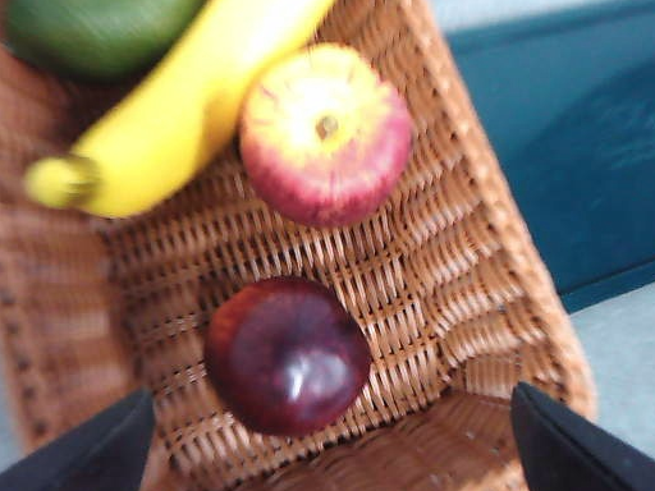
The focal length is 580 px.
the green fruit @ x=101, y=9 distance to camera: 24 cm
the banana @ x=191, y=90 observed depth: 24 cm
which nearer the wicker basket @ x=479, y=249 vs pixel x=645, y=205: The wicker basket @ x=479, y=249
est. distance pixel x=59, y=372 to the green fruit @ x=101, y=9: 14 cm
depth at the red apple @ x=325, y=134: 22 cm
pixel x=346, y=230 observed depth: 28 cm
